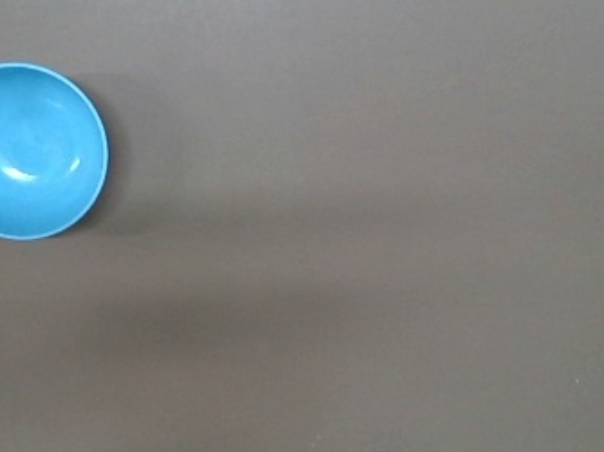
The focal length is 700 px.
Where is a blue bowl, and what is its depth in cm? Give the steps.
Location: (18, 150)
Edges: (18, 64), (18, 239)
Apparent size = 239 - 64 = 175 px
Actual size ≈ 13.5 cm
Distance = focal length * actual size / apparent size = 700 * 13.5 / 175 = 54.0 cm
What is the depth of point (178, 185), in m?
0.585
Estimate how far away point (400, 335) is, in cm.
61.1
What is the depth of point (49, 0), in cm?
55.5
